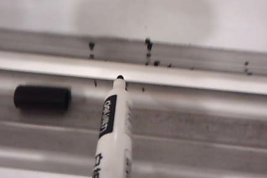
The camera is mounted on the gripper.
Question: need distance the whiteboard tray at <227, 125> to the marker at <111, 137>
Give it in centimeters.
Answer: Just about 9.0 centimeters.

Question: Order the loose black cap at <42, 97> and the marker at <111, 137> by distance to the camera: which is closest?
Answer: The marker sits closer.

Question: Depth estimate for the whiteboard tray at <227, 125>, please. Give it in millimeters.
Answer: It's 174 millimeters away.

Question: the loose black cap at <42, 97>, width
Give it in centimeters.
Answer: Somewhere near 1.4 centimeters.

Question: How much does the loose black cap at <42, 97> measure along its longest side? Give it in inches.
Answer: I'd guess 1.4 inches.

